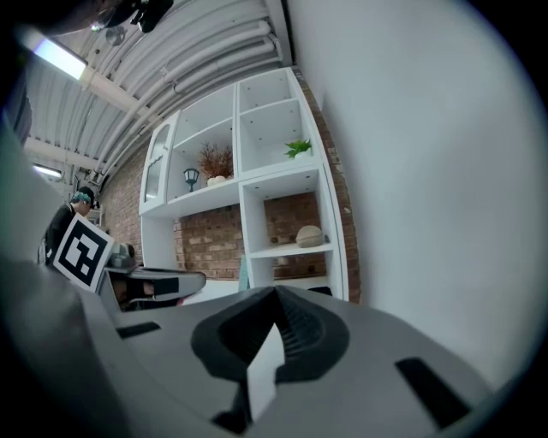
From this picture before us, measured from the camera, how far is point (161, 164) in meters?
0.529

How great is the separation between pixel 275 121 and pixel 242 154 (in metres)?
0.256

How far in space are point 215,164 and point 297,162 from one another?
1.296ft

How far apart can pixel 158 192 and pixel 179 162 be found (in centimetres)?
20.4

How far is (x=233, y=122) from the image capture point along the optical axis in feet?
1.513

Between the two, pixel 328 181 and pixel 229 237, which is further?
pixel 229 237

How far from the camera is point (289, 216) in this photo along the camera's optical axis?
696 mm

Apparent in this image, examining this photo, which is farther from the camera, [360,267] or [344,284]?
[360,267]

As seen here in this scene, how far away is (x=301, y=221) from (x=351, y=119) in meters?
0.532

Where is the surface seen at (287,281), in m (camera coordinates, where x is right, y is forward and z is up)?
(0.062, 0.589, -0.297)

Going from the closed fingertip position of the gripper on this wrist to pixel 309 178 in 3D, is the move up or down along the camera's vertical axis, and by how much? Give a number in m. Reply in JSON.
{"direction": "up", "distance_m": 0.199}

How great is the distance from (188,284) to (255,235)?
1.132 ft

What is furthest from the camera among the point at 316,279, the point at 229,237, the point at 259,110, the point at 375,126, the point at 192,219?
the point at 192,219

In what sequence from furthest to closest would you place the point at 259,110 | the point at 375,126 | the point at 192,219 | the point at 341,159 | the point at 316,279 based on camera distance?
the point at 192,219 → the point at 341,159 → the point at 316,279 → the point at 259,110 → the point at 375,126

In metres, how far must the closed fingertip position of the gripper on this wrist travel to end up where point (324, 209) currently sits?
0.357

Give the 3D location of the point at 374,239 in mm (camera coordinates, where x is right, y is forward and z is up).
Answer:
(394, 430, -79)

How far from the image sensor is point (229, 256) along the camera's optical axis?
757 millimetres

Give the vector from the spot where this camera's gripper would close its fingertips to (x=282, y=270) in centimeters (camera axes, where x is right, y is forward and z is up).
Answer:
(5.4, 56.8, -22.5)

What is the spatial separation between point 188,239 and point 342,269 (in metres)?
0.968

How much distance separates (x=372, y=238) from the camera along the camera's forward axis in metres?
0.442

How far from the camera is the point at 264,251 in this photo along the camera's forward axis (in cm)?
41.1

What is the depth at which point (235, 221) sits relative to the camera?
0.764 meters

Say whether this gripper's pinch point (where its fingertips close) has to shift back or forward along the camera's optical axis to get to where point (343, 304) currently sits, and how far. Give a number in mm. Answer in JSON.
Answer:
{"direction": "back", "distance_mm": 42}

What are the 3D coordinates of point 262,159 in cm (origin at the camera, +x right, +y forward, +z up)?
(-6.6, 67.3, 33.4)

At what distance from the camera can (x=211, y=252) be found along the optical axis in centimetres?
78.8

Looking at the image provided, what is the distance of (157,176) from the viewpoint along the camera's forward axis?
546 mm
